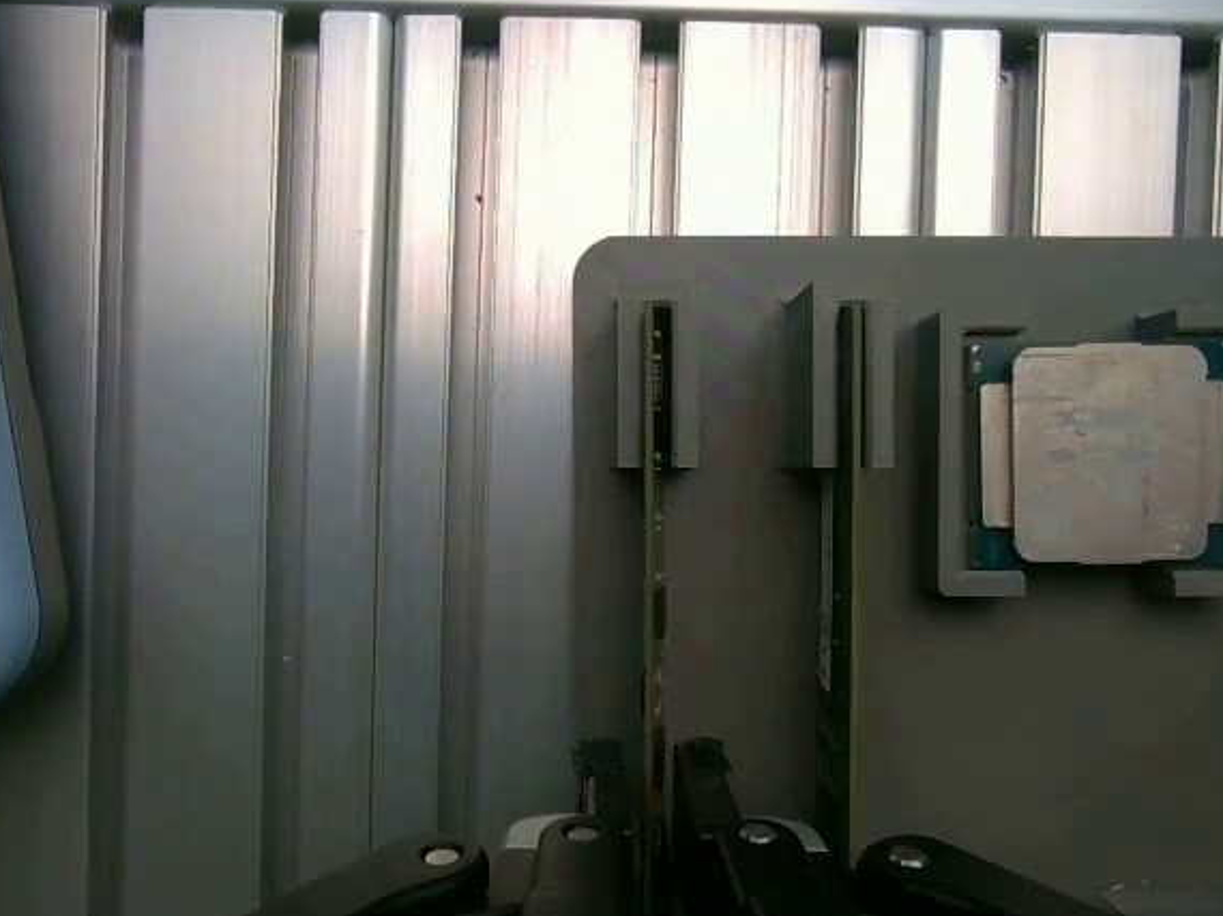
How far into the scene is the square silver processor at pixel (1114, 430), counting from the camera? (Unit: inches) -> 6.5
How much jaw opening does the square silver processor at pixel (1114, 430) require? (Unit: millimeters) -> 41
